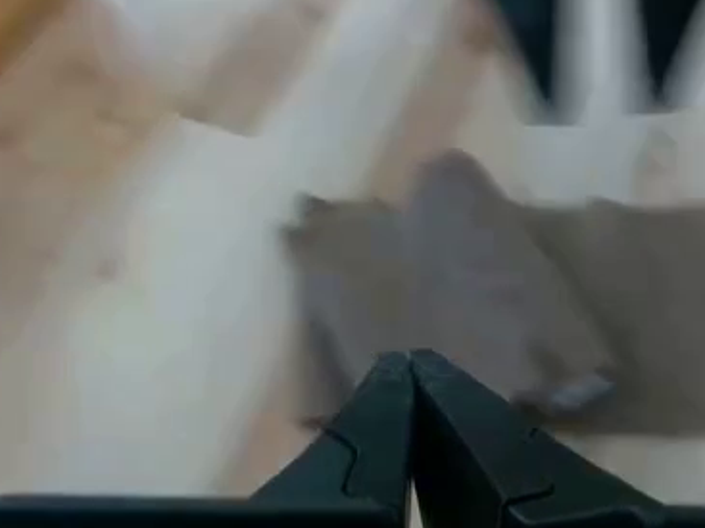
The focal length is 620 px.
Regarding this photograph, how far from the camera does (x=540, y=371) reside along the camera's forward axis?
217mm

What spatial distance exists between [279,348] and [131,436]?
60 millimetres

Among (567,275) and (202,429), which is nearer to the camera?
(202,429)

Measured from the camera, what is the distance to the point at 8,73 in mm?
315

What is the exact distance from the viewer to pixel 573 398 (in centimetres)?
21.8

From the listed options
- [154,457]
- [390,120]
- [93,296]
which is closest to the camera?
[154,457]

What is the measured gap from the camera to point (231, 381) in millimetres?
227

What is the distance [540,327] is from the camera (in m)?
0.225

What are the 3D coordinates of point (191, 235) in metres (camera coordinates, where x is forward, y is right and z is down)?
(0.262, -0.068, -0.012)

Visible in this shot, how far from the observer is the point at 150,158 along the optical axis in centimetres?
28.5

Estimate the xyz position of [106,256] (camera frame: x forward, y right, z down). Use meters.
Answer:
(0.256, -0.102, -0.003)

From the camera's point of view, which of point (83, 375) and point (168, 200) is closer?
point (83, 375)

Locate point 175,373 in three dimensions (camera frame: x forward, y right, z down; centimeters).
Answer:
(22.8, -6.5, 4.1)

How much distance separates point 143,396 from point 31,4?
23.6 centimetres

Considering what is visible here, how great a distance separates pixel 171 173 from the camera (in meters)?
0.280

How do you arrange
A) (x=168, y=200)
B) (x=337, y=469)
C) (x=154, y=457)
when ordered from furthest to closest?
1. (x=168, y=200)
2. (x=154, y=457)
3. (x=337, y=469)

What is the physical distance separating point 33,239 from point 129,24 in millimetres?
143

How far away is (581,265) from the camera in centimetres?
25.6

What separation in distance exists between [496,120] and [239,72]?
0.131 meters

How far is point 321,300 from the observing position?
0.807 ft

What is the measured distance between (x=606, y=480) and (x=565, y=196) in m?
0.230

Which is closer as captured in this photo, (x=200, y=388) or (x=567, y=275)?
(x=200, y=388)

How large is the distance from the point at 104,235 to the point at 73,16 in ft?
0.508
